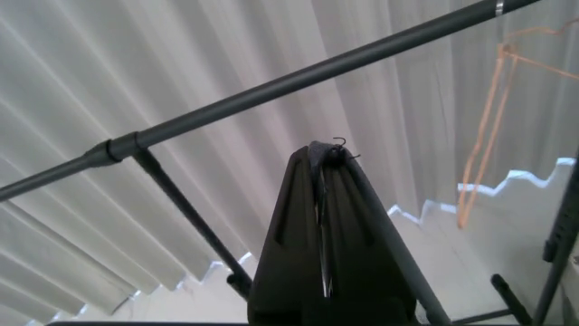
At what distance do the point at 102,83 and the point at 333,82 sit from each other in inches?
29.77

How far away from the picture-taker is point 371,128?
1.16 metres

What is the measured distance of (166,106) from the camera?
40.16 inches

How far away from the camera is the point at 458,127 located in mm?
1144

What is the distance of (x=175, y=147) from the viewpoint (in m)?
1.11

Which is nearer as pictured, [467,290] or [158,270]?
[467,290]

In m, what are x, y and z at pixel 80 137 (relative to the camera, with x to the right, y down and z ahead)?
(-0.746, -0.098, 1.051)

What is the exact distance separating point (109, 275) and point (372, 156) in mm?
1470

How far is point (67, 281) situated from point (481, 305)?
1.88 meters

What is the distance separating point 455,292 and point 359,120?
0.76m

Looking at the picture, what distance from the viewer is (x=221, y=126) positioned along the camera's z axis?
1091 millimetres

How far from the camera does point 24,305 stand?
1.58m

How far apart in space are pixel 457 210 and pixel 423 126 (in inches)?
19.14

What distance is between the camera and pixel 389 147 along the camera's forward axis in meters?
1.22

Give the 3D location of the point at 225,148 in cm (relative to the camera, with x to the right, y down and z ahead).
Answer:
(-24.4, -6.4, 116.0)

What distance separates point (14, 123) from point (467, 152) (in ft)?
5.63

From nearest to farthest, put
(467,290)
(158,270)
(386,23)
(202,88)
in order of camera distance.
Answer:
(386,23) → (202,88) → (467,290) → (158,270)

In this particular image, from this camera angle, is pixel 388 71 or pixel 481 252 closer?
pixel 388 71

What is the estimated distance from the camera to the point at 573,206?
57.5cm

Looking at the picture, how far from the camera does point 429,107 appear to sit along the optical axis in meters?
1.10

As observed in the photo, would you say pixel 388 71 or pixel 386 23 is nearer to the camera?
pixel 386 23

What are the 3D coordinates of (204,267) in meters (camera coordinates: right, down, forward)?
(-0.450, 0.555, 1.576)

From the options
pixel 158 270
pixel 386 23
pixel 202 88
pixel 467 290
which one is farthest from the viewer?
pixel 158 270
